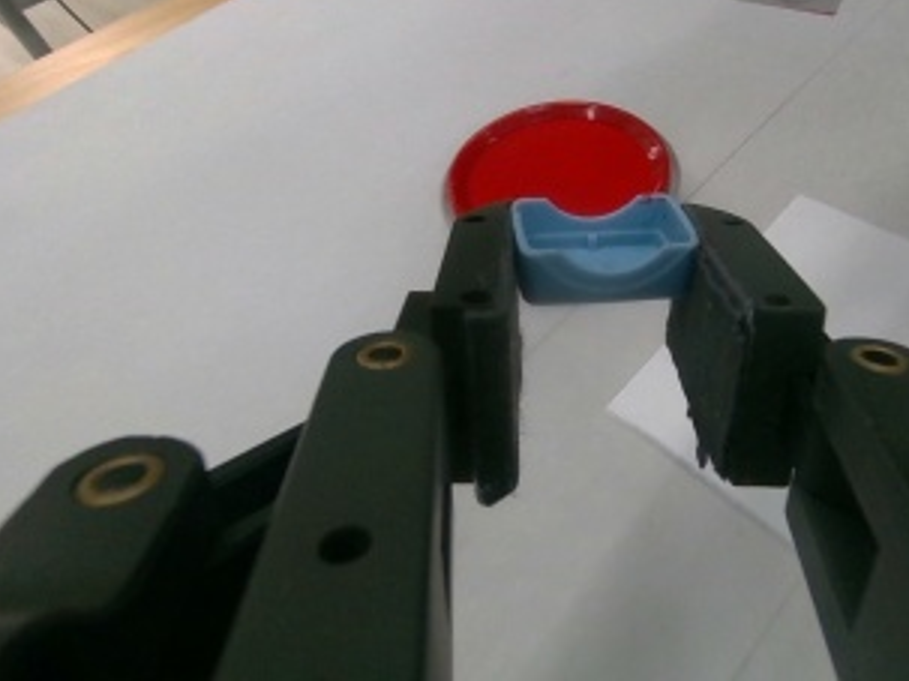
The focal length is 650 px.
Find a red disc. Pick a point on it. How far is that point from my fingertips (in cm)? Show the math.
Where the fingertips would meet: at (580, 293), depth: about 10.8 cm
Red disc: at (562, 157), depth: about 22.8 cm
Ahead = object depth - fingertip depth = 22.8 - 10.8 = 12.0 cm
Right of the fingertips: about -0.1 cm
Down from the fingertips: about -5.3 cm
Total distance = sqrt(ahead^2 + right^2 + down^2) = sqrt(12.0^2 + (-0.1)^2 + (-5.3)^2) = 13.1 cm
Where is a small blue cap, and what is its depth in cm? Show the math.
Pixel: (601, 250)
Edges: (518, 252), (698, 248)
Apparent span = sqrt((698 - 518)^2 + (252 - 248)^2) = 180 px
Actual span: about 2.3 cm
Depth = focal length * actual span / apparent span = 650 * 2.3 / 180 = 8.3 cm
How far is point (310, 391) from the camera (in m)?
0.20
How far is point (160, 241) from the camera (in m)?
0.24
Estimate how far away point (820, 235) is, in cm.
21.0
